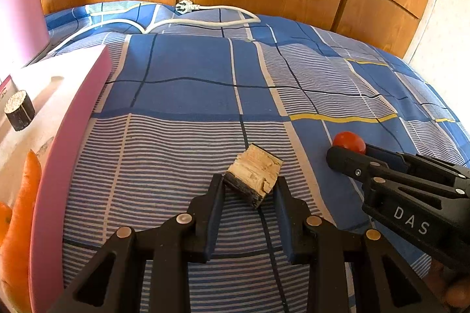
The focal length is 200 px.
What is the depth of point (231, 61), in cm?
22.2
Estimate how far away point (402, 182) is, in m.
0.08
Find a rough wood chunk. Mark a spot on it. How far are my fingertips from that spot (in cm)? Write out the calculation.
Where the fingertips would meet: pixel (247, 181), depth ~ 13.1 cm
Rough wood chunk: pixel (253, 174), depth ~ 10.6 cm
Ahead = object depth - fingertip depth = 10.6 - 13.1 = -2.5 cm
Right of the fingertips ~ 0.3 cm
Down from the fingertips ~ -1.0 cm
Distance = sqrt(ahead**2 + right**2 + down**2) = sqrt((-2.5)**2 + 0.3**2 + (-1.0)**2) = 2.7 cm
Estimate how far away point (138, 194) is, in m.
0.10
